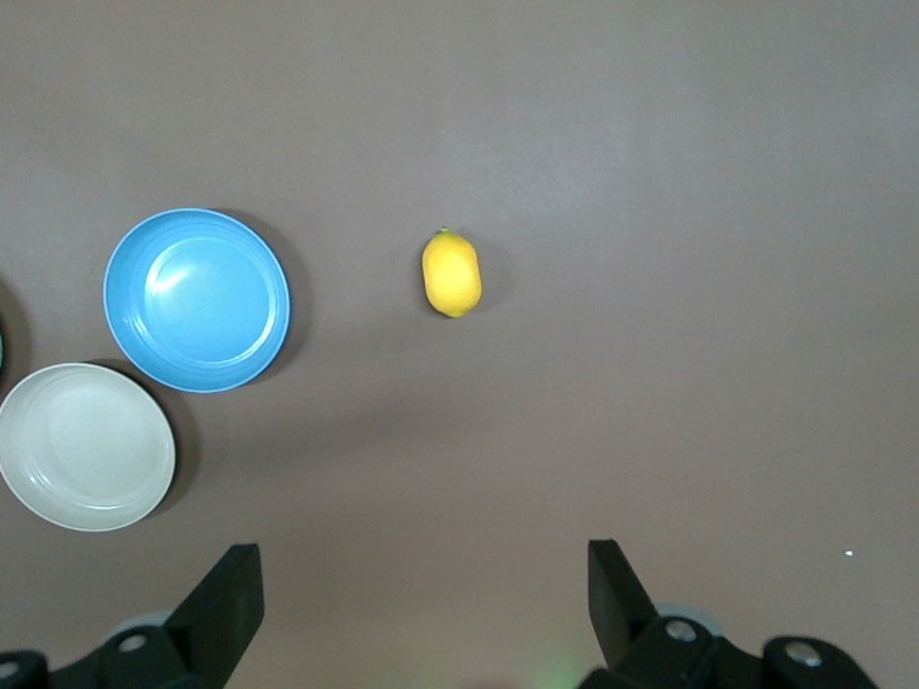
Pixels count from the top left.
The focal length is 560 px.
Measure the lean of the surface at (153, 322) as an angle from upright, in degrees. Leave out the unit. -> 81
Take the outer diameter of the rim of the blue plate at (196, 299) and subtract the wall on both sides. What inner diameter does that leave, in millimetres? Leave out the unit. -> 184
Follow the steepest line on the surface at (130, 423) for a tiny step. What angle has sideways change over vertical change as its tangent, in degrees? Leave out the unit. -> 86
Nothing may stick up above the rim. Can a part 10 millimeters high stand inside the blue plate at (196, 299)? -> yes
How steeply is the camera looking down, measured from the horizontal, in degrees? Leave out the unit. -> 80
